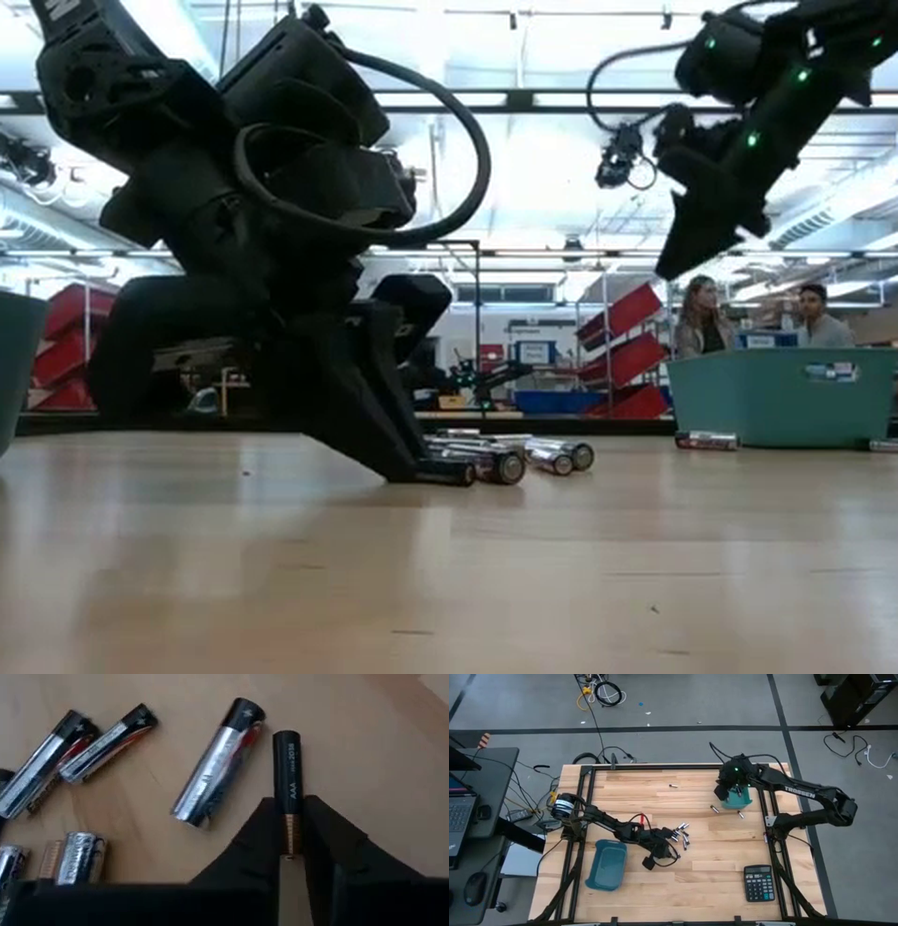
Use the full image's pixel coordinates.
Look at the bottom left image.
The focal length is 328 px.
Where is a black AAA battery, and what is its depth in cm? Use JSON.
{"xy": [289, 779], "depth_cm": 11.1}
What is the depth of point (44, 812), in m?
0.135
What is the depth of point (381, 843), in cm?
10.3
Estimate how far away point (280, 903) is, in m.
0.103
